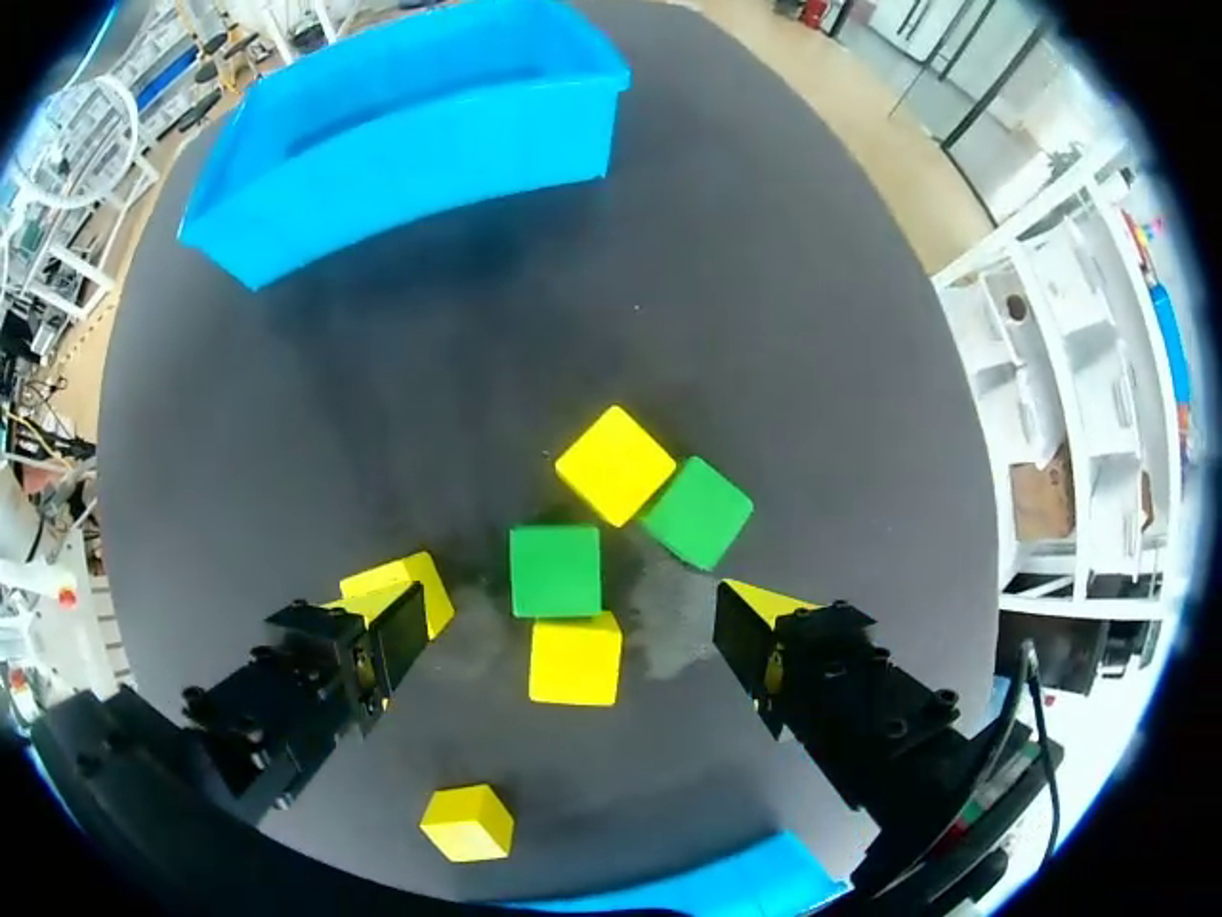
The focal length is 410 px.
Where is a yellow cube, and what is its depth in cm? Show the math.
Pixel: (617, 467)
Edges: (583, 434), (648, 499)
Size in pixels = √((648 - 583)² + (499 - 434)²) = 92 px
Real size ≈ 3.0 cm
Depth = focal length · real size / size in pixels = 410 · 3.0 / 92 = 13.4 cm
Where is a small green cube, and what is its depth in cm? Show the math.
Pixel: (697, 516)
Edges: (670, 551), (726, 480)
Size in pixels = √((726 - 670)² + (551 - 480)²) = 90 px
Real size ≈ 3.0 cm
Depth = focal length · real size / size in pixels = 410 · 3.0 / 90 = 13.7 cm
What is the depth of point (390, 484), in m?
0.155
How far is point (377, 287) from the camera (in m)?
0.169
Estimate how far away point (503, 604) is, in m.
0.149
